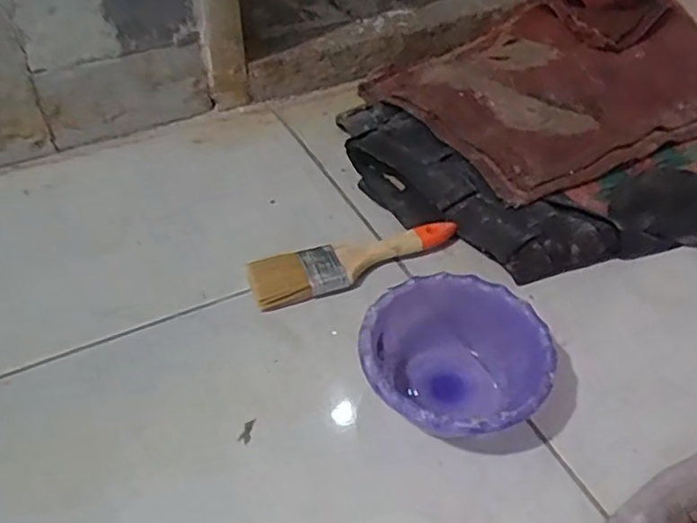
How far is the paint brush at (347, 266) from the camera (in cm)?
56.4
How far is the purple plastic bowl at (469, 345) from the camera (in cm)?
46.2
